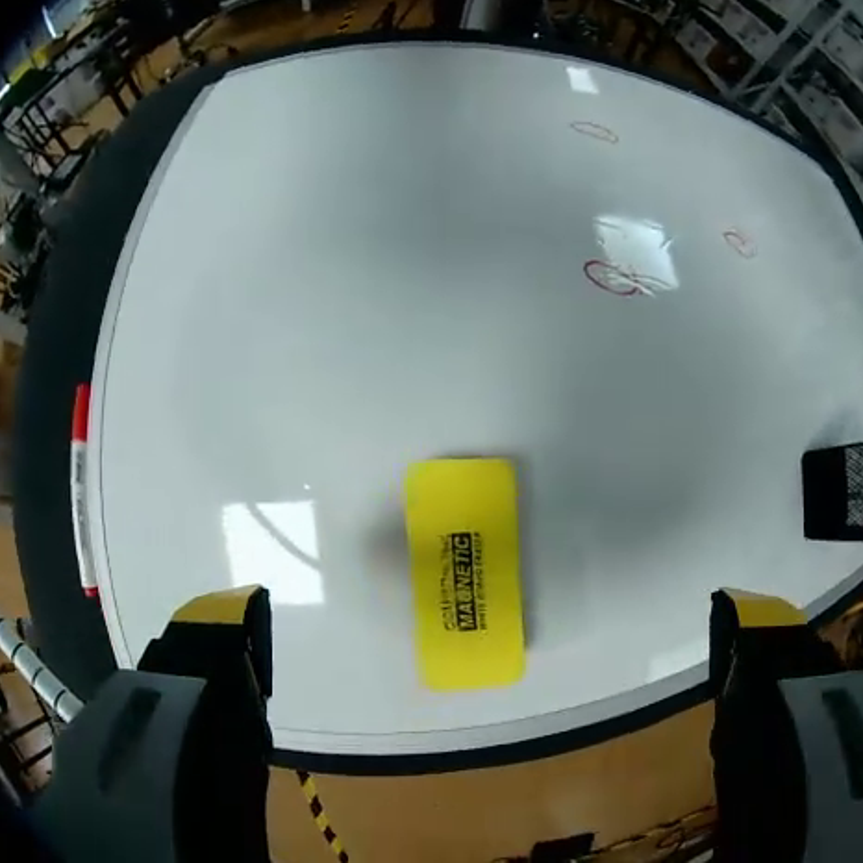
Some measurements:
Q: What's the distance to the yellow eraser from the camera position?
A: Approximately 6.5 inches
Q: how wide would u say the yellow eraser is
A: Approximately 1.8 inches
